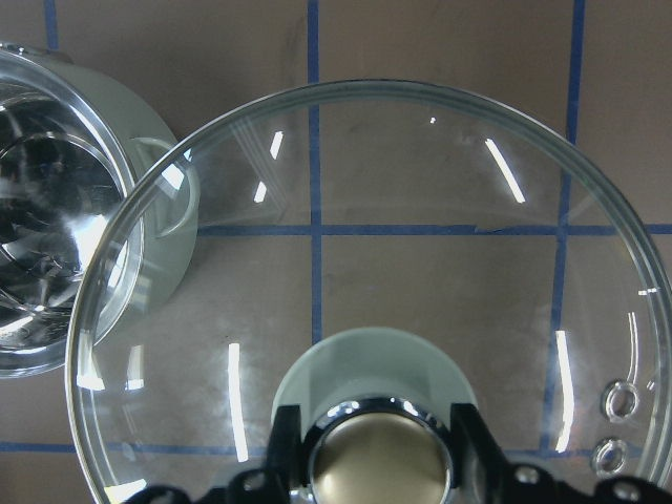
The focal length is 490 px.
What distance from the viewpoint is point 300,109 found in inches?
8.03

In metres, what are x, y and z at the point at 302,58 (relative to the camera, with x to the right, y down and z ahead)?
(-0.036, -0.173, 0.442)

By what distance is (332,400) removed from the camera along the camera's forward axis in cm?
14.7

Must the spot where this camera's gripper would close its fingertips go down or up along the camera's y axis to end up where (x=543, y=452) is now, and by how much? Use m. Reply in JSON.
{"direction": "down", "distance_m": 0.130}

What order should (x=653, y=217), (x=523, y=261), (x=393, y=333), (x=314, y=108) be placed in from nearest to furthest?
(x=393, y=333) → (x=314, y=108) → (x=523, y=261) → (x=653, y=217)

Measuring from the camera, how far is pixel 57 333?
402 mm

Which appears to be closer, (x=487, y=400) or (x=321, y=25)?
(x=321, y=25)

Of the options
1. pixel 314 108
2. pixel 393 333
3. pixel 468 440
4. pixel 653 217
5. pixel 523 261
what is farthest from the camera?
pixel 653 217

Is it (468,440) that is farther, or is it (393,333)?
(393,333)

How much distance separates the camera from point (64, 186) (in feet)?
1.414

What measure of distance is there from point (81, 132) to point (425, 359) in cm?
38.3

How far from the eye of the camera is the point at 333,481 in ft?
0.445

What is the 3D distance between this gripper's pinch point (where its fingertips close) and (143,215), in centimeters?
12.7

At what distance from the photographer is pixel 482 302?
44.6cm

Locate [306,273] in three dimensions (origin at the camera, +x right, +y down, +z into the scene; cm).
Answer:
(-3.3, 2.2, 43.5)

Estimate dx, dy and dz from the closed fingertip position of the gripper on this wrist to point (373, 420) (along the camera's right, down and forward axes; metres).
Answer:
(-0.002, -0.012, -0.023)

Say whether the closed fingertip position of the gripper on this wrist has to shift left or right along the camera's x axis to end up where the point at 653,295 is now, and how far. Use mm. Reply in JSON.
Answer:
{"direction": "right", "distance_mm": 110}

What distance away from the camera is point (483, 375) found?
461mm

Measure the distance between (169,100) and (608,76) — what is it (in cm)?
40.2

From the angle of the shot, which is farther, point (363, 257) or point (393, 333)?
point (363, 257)

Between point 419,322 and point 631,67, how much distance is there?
30.0 cm

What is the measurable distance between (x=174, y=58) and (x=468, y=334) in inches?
14.59

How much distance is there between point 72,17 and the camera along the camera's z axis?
1.444ft

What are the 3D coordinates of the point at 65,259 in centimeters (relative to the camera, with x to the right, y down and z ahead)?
(-25.3, 1.0, 44.2)

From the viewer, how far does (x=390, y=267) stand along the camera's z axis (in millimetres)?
447

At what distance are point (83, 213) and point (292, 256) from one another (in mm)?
192

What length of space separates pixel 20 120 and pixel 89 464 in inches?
13.30
